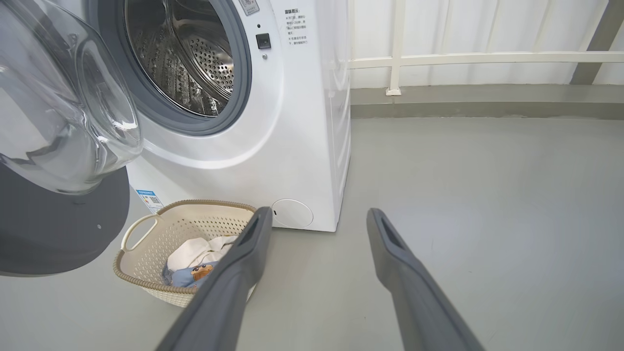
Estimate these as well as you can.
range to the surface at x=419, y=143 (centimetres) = 91.0
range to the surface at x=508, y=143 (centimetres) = 83.5
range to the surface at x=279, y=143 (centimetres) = 46.5
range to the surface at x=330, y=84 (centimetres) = 41.7
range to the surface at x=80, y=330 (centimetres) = 48.5
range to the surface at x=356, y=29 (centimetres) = 102.3
